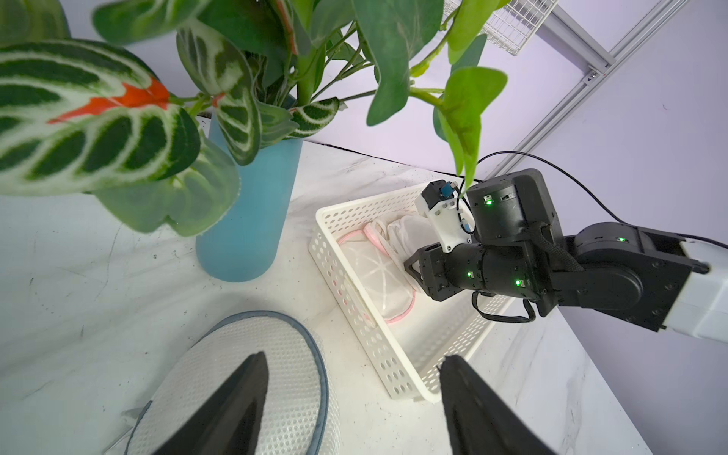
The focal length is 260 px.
Should a hand pushing the blue vase seen at [239, 245] toward the gripper rest on its right side, camera's view?

no

Suppose you trimmed away the left half of the picture. Would most of the blue vase seen at [239, 245] remain?

no

